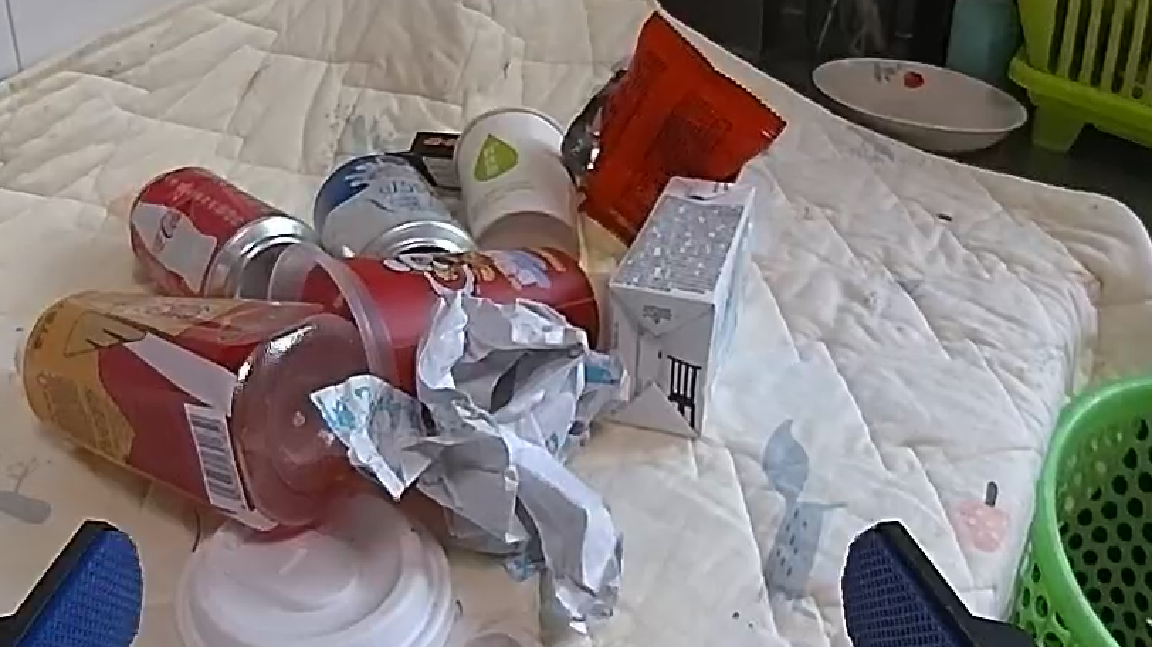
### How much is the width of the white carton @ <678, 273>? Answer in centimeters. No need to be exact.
Approximately 5 cm.

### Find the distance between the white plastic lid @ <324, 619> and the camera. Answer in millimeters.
About 250 mm from the camera.

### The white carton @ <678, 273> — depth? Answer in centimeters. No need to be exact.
It's 32 cm away.

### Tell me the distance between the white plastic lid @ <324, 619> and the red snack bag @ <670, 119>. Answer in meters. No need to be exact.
Around 0.27 m.

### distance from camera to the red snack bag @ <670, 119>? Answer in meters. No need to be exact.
The red snack bag @ <670, 119> sits about 0.40 m away.

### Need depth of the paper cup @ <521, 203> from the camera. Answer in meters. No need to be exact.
Somewhere near 0.41 m.

